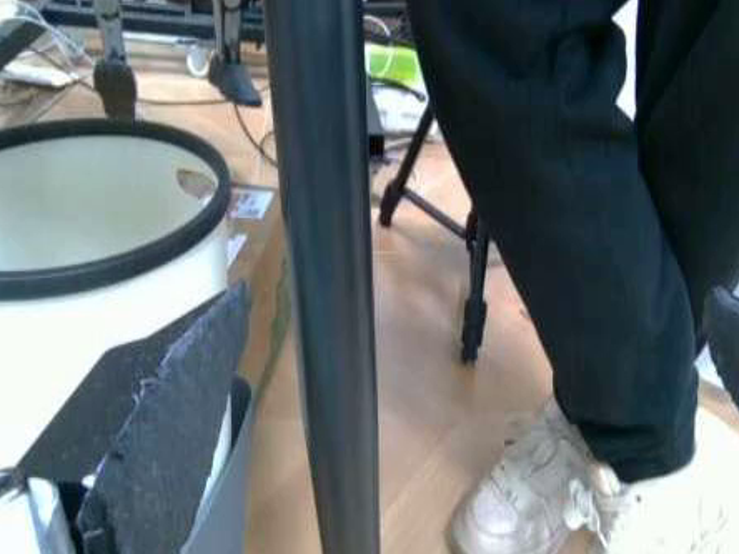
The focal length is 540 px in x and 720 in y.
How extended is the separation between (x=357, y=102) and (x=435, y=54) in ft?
0.708

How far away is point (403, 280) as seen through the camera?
1112 mm

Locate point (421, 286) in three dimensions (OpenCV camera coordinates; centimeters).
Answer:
(11.2, 1.6, 109.8)

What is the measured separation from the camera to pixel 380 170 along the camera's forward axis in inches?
54.38

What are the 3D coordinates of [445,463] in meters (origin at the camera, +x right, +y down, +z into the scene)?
(0.117, 0.212, 0.800)

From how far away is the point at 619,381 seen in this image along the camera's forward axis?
482mm

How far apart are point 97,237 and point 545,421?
0.531 meters

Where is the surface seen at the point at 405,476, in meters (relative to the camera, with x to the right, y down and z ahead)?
(0.055, 0.219, 0.778)

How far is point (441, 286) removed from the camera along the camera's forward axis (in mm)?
1103

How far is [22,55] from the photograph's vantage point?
1.638 metres

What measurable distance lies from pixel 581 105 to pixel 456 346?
0.593 metres

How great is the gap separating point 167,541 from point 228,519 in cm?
48.1

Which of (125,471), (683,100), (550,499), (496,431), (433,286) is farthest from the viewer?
(433,286)

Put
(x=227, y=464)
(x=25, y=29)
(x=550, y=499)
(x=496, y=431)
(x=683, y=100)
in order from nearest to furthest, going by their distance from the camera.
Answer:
1. (x=683, y=100)
2. (x=227, y=464)
3. (x=550, y=499)
4. (x=496, y=431)
5. (x=25, y=29)

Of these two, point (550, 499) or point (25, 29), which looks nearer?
point (550, 499)

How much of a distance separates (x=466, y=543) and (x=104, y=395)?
26.16 inches

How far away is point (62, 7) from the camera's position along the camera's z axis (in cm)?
170.1

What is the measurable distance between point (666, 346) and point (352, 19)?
37.7cm

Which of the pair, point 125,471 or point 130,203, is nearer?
point 125,471

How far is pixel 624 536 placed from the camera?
0.537 metres

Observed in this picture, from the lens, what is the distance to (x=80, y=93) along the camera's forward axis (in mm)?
1632

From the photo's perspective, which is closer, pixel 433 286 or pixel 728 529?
pixel 728 529

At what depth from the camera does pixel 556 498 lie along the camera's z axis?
0.652 metres
